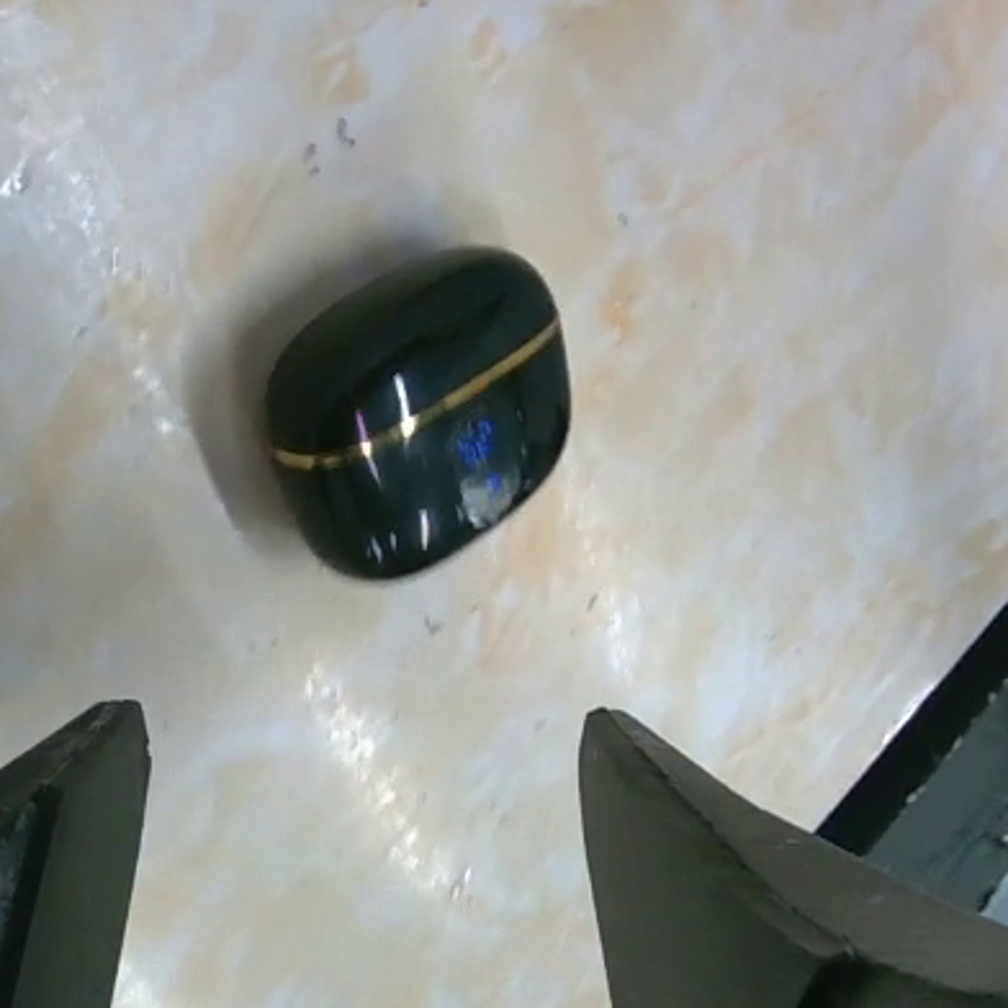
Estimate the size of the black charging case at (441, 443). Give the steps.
Actual size ≈ 4.2 cm
Endpoints: (364, 289), (485, 530)
Size in the image = √((485 − 364)² + (530 − 289)²) = 270 px
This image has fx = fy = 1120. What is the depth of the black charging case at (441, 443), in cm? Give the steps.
Depth = focal length × actual size ÷ size in the image = 1120 × 4.2 ÷ 270 = 17.4 cm
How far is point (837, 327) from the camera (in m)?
0.27
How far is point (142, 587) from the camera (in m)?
0.17
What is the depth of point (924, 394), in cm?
30.4
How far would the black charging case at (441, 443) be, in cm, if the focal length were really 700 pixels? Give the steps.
Depth = focal length × actual size ÷ size in the image = 700 × 4.2 ÷ 270 = 10.9 cm
